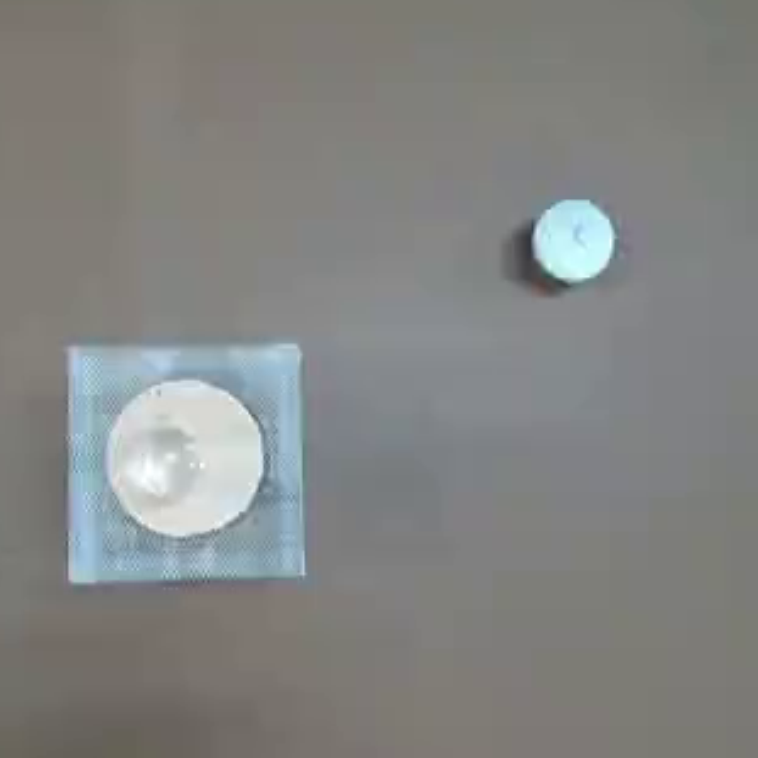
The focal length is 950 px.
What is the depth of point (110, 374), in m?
0.51
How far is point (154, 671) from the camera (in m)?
0.62
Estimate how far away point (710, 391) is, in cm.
62.9
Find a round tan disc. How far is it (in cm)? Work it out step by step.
Position in the image: (186, 447)
Opposite edges: (108, 459), (262, 459)
Size in pixels = 262 - 108 = 154 px
Physical size ≈ 8.1 cm
Depth = focal length * physical size / size in pixels = 950 * 8.1 / 154 = 50.0 cm
